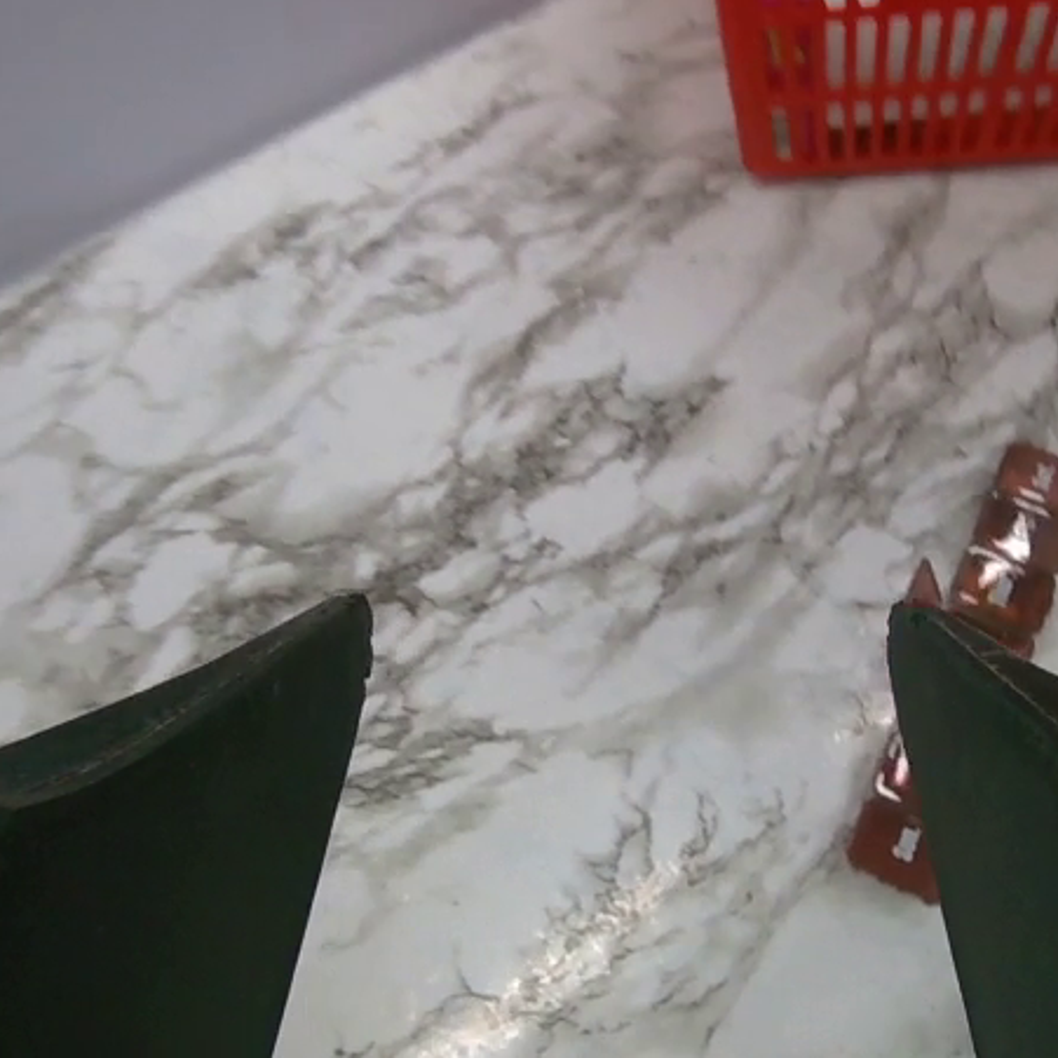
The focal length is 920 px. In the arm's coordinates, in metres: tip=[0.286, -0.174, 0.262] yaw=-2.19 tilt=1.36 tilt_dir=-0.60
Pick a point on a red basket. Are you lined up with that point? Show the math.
Red basket: pixel (885, 50)
Going straight down, the gripper lands at: (710, 838)
Gap right in the image ≈ 0.095 m
Gap up in the image ≈ 0.338 m
Image right, in the arm's axes = (cos(yaw), sin(yaw)) = (cos(-2.19), sin(-2.19)) = (-0.580, -0.814)
Image up, in the arm's axes = (-sin(yaw), cos(yaw)) = (0.814, -0.580)
Move = gap right * image right + gap up * image up = 0.095 * (-0.580, -0.814) + 0.338 * (0.814, -0.580) = (0.220, -0.273) m
Goal = tip + move = (0.286, -0.174) + (0.220, -0.273) = (0.506, -0.447) m
Length of the move = sqrt(0.220^2 + (-0.273)^2) = 0.351 m
Lined up (within 0.02 m)? 0.351 >= 0.02, so no
